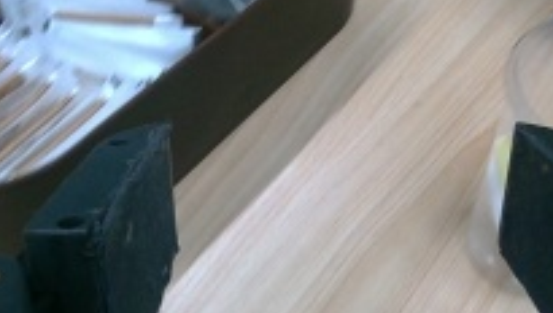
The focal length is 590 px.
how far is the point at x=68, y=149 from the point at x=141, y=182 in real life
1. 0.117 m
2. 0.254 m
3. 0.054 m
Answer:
1
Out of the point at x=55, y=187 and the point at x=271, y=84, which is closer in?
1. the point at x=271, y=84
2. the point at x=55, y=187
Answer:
2
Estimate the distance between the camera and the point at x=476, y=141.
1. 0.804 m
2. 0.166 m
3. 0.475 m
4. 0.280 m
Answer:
4
